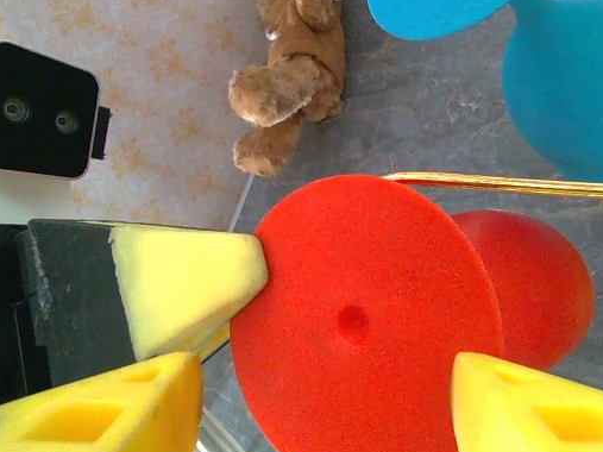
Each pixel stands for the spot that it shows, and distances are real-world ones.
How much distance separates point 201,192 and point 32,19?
0.316 meters

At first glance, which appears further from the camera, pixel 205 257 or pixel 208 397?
pixel 208 397

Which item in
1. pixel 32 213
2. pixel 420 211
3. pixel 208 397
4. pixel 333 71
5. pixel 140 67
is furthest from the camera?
pixel 208 397

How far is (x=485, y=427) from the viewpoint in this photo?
0.076m

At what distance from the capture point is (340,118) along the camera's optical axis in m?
0.602

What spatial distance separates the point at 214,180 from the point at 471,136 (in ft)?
1.366

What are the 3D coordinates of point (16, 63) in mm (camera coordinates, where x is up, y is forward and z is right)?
(53, 152, -93)

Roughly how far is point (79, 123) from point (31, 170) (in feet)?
0.080

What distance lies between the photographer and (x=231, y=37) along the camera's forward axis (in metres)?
0.680

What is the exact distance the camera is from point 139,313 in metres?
0.121

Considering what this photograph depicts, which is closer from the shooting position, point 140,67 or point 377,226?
point 377,226

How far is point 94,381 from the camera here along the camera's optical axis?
8.1cm

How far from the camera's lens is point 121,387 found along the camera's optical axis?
0.255ft

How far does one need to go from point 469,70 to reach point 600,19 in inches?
13.40

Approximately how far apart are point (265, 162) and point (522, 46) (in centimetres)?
40.8

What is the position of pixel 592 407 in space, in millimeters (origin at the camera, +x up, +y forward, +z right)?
(-27, 69, 44)

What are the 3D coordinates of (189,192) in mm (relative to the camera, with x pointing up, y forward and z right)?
(53, 722, -171)

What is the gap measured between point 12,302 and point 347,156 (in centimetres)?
47.1

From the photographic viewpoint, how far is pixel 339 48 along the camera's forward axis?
0.571m

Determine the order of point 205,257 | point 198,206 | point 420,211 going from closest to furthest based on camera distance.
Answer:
1. point 420,211
2. point 205,257
3. point 198,206

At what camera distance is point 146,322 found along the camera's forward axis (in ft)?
0.396

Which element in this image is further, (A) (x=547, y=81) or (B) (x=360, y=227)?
(A) (x=547, y=81)

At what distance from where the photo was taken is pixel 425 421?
0.100m
